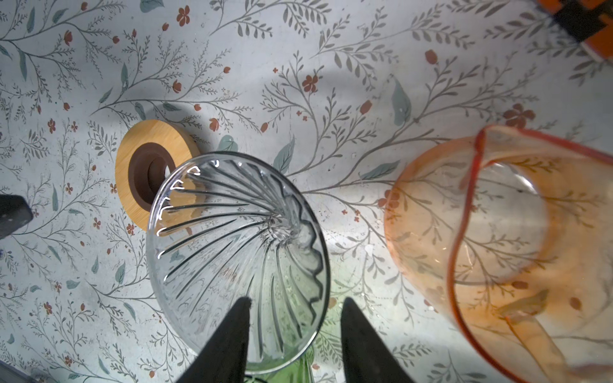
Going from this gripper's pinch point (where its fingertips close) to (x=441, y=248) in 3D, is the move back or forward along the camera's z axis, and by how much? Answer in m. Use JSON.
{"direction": "forward", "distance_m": 0.059}

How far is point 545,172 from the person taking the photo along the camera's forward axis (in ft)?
0.438

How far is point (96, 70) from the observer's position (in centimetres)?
24.6

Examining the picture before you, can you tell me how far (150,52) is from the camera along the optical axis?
0.722 ft

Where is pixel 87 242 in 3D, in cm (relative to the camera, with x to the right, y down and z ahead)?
(-26.9, 6.7, 27.8)

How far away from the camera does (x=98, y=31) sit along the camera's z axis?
24.0 cm

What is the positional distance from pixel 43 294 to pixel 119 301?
165 mm

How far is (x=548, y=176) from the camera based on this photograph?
13.3 cm

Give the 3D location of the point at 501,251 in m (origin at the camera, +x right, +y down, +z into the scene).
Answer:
(0.138, 0.040, 0.144)

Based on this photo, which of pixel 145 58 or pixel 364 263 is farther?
pixel 145 58

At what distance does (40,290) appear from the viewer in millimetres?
321

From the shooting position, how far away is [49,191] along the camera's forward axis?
293 mm

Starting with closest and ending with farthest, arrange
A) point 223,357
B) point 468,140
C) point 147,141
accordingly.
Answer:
1. point 223,357
2. point 468,140
3. point 147,141

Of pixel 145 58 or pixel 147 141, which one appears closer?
pixel 147 141

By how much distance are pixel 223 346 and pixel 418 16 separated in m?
0.205

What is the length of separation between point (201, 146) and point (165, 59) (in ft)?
0.296

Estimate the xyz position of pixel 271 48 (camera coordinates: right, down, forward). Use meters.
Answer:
(-0.020, -0.109, 0.181)

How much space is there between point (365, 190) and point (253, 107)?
0.381 feet

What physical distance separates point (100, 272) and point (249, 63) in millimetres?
304

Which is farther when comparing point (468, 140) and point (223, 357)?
point (468, 140)

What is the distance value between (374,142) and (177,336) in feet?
0.930

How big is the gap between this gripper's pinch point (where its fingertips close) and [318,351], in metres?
0.131

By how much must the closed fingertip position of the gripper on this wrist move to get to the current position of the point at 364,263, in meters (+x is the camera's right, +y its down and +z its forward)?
(0.056, 0.007, 0.078)

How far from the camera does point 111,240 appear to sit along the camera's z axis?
0.263 m

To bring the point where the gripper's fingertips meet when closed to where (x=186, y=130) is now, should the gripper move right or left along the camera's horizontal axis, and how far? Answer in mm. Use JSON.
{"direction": "left", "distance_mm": 108}

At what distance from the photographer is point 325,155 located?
0.573 feet

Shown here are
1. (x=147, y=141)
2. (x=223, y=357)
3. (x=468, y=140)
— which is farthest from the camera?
(x=147, y=141)
